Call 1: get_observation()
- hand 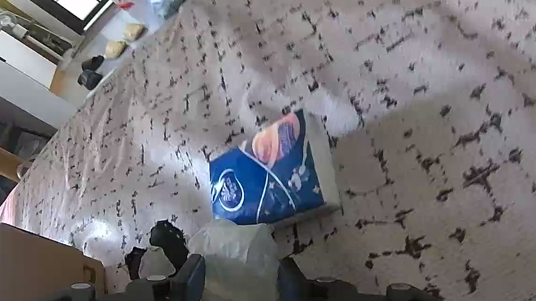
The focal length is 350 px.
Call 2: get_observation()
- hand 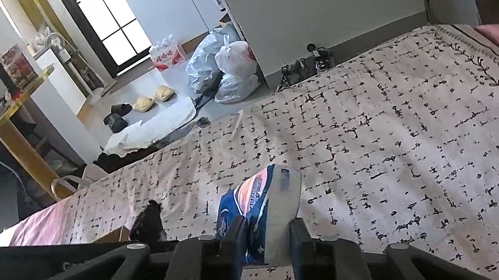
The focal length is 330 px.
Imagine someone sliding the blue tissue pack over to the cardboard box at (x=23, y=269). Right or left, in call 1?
left
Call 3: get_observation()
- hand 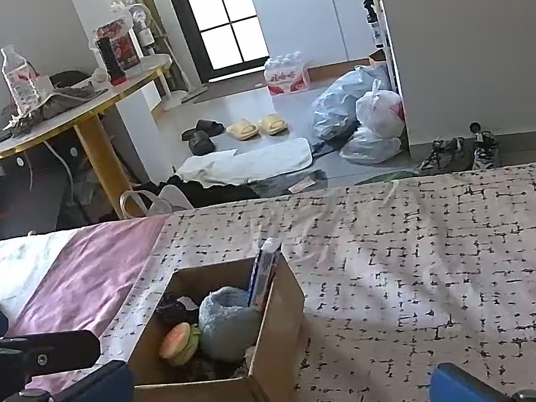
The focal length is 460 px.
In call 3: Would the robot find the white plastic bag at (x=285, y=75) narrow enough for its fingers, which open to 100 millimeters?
No.
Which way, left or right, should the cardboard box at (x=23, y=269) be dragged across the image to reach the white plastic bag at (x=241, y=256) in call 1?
right
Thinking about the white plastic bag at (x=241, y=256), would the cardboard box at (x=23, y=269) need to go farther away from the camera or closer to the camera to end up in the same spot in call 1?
closer
